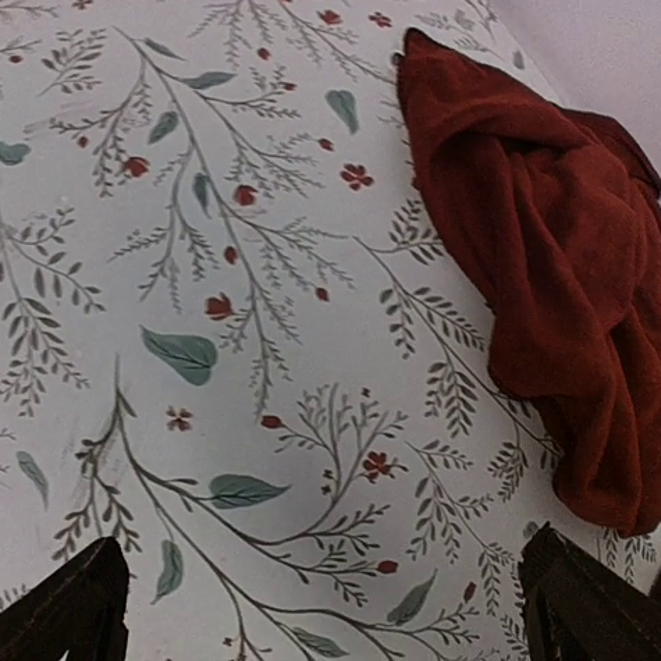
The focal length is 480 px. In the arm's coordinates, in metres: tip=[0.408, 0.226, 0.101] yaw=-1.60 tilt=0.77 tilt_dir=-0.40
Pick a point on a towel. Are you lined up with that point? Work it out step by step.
Towel: at (542, 194)
Spot straight below the gripper: (248, 514)
Gap right in the picture ≈ 0.156 m
Gap up in the picture ≈ 0.157 m
Picture right, in the arm's axes = (cos(yaw), sin(yaw)) = (cos(-1.60), sin(-1.60)) = (-0.029, -1.000)
Picture up, in the arm's axes = (-sin(yaw), cos(yaw)) = (1.000, -0.029)
Move = gap right × picture right + gap up × picture up = 0.156 × (-0.029, -1.000) + 0.157 × (1.000, -0.029) = (0.152, -0.161) m
Goal = tip + move = (0.408, 0.226) + (0.152, -0.161) = (0.560, 0.065) m
Length of the move = √(0.152² + (-0.161)²) = 0.221 m
Lined up (within 0.02 m)? 0.221 ≥ 0.02, so no
